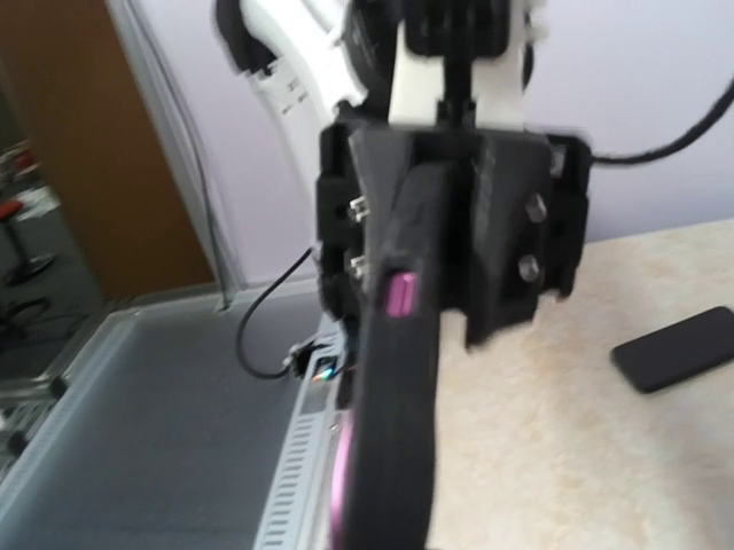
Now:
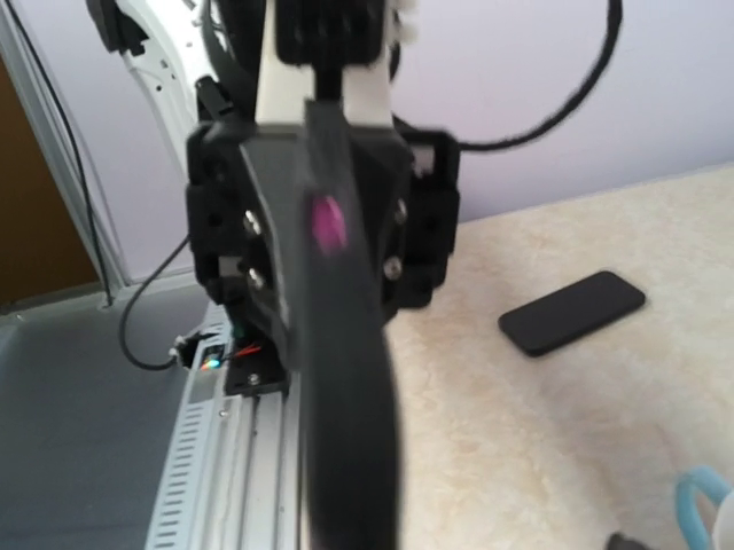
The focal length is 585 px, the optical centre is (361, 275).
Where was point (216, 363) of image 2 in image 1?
[328, 375]
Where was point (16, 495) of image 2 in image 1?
[131, 490]
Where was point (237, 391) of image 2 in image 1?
[348, 406]
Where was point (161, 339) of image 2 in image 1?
[276, 348]
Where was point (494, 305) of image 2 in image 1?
[608, 336]
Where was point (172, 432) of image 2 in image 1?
[283, 442]
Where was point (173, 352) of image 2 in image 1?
[287, 361]
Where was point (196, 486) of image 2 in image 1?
[304, 498]
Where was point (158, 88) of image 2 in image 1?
[285, 112]
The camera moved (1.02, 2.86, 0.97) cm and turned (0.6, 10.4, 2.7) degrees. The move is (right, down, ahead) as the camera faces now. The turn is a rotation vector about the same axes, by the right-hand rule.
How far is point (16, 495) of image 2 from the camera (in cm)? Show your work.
Same point in image 1: (131, 490)
Lens distortion: too large to triangulate
Depth by eye ≈ 51.4 cm
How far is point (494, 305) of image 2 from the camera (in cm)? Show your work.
Same point in image 1: (608, 336)
Lens distortion: too large to triangulate
Depth by eye ≈ 62.4 cm
